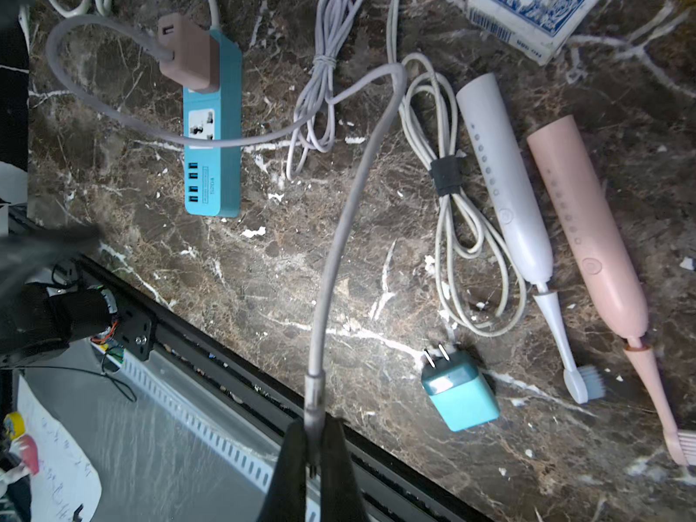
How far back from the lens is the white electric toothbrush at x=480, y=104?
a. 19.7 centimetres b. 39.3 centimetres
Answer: a. 19.7 centimetres
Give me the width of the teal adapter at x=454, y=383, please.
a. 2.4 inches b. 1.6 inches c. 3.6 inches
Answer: b. 1.6 inches
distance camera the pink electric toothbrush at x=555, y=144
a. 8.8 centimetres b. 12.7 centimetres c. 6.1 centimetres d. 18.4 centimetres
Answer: d. 18.4 centimetres
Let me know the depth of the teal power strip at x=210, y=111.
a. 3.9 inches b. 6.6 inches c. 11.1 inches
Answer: c. 11.1 inches
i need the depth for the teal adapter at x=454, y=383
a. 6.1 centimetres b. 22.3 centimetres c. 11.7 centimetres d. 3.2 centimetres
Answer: b. 22.3 centimetres
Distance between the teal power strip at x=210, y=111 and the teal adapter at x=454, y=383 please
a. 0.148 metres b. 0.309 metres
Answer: b. 0.309 metres
